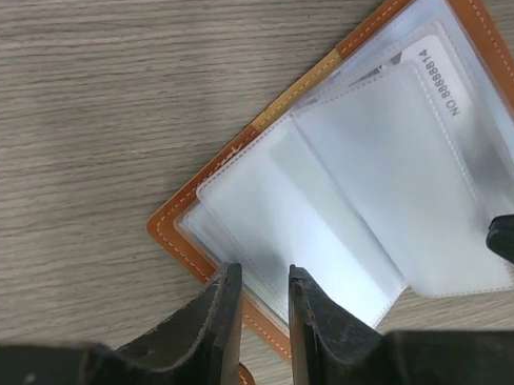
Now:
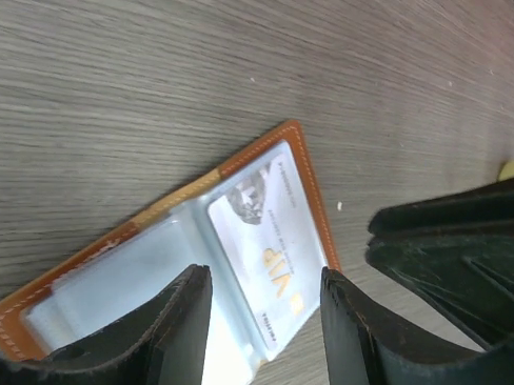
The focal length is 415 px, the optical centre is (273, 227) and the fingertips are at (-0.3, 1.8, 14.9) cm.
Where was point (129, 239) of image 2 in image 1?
[248, 144]
